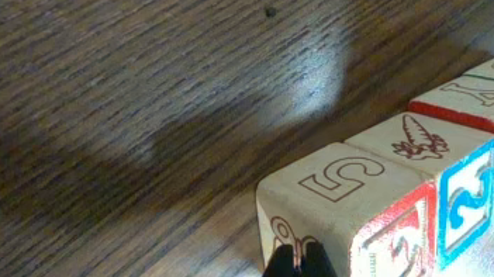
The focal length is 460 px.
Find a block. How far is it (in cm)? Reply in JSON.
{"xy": [438, 148], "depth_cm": 11.7}
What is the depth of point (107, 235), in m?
0.088
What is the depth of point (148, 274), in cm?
9.6
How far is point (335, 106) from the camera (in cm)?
12.3
